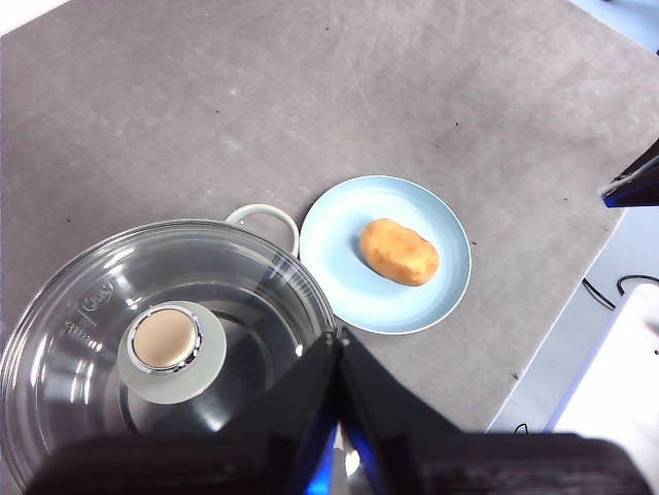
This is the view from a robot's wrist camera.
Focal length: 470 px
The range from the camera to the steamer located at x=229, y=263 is 40.9 cm.
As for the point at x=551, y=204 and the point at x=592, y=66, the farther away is the point at x=592, y=66.
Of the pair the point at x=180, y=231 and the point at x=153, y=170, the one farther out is the point at x=153, y=170.
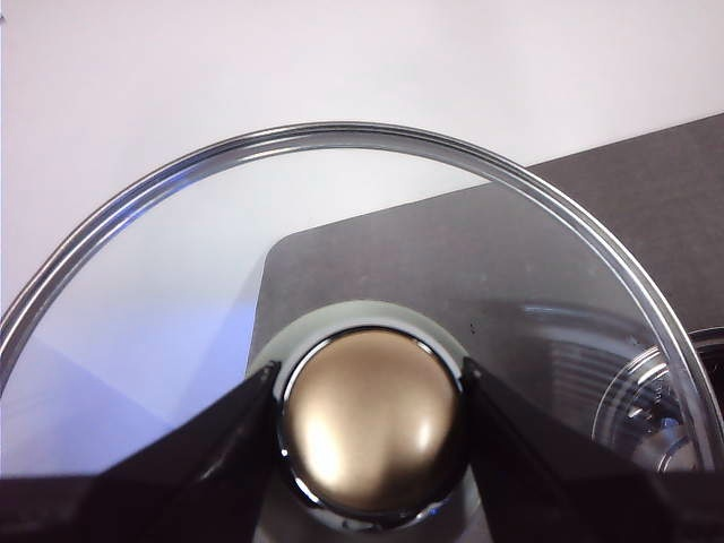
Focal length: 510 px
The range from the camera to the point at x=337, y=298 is 79.1 cm.
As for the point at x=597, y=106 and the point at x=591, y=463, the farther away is the point at x=597, y=106.
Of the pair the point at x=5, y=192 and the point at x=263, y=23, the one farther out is the point at x=5, y=192.
